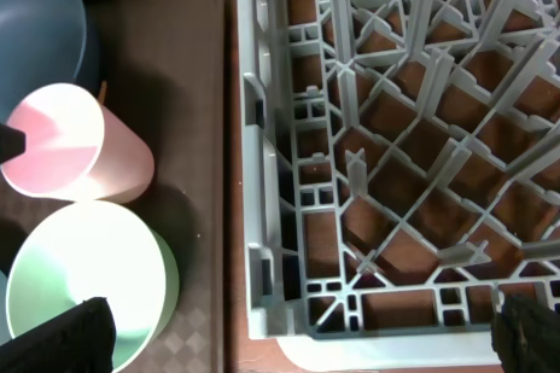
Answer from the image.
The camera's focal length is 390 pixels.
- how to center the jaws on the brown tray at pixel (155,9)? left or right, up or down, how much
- 13.6 centimeters left, then 7.1 centimeters up.
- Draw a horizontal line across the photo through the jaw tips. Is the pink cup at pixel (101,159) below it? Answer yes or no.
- No.
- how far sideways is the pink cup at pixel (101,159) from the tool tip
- 12.4 centimeters left.
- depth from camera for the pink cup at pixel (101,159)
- 24.4 centimeters.
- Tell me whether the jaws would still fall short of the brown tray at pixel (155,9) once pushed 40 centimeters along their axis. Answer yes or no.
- No.
